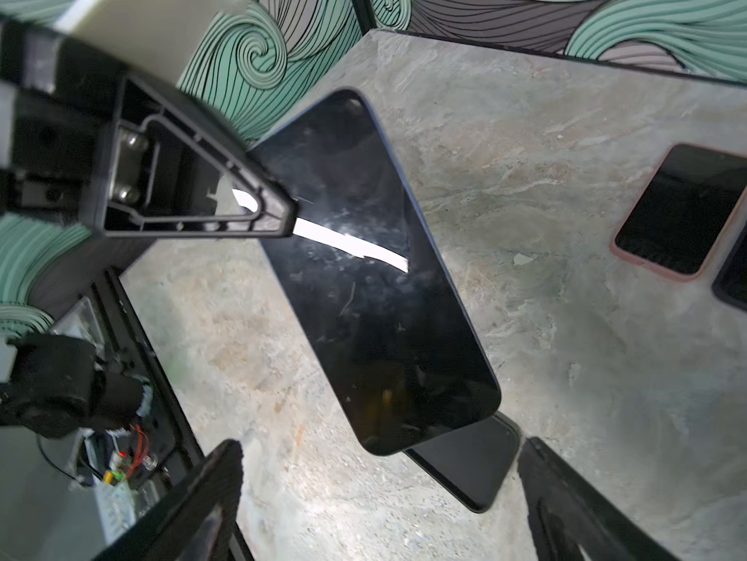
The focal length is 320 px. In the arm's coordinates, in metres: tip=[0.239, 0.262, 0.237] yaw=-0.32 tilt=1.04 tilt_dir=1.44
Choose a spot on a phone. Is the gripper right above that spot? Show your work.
Phone: pixel (685, 207)
Spot straight below the gripper: (454, 472)
Gap right in the image ≈ 0.255 m
Gap up in the image ≈ 0.212 m
Image right, in the arm's axes = (cos(yaw), sin(yaw)) = (cos(-0.32), sin(-0.32)) = (0.949, -0.315)
Image up, in the arm's axes = (-sin(yaw), cos(yaw)) = (0.315, 0.949)
Move = gap right * image right + gap up * image up = 0.255 * (0.949, -0.315) + 0.212 * (0.315, 0.949) = (0.309, 0.121) m
New position = tip + move = (0.239, 0.262) + (0.309, 0.121) = (0.548, 0.383) m
Distance to move = sqrt(0.309^2 + 0.121^2) = 0.332 m
Lined up (within 0.02 m)? 0.332 >= 0.02, so no
